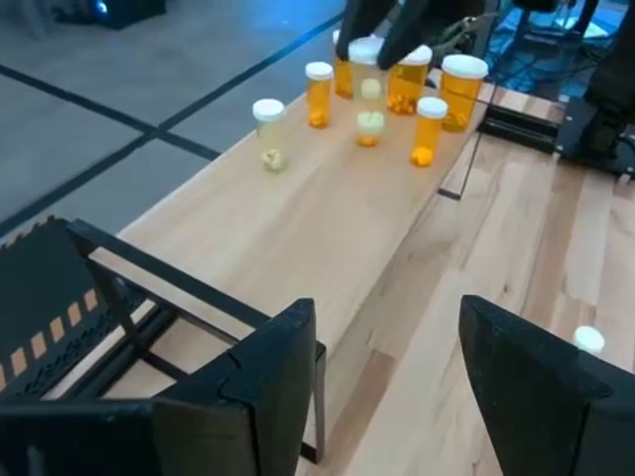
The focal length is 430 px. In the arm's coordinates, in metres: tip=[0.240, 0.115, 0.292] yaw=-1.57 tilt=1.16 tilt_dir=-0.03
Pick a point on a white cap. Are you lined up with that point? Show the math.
White cap: at (466, 66)
Spot straight below the gripper: below the picture
Offset right in the picture ≈ 0.110 m
Offset up in the picture ≈ 0.361 m
Picture right, in the arm's axes = (cos(yaw), sin(yaw)) = (cos(-1.57), sin(-1.57)) = (0.001, -1.000)
Picture up, in the arm's axes = (-sin(yaw), cos(yaw)) = (1.000, 0.001)
Move = offset right * picture right + offset up * picture up = 0.110 * (0.001, -1.000) + 0.361 * (1.000, 0.001) = (0.361, -0.110) m
New position = tip + move = (0.240, 0.115) + (0.361, -0.110) = (0.601, 0.005) m
Length of the move = sqrt(0.361^2 + (-0.110)^2) = 0.377 m
Lined up (within 0.02 m)? 0.377 >= 0.02, so no
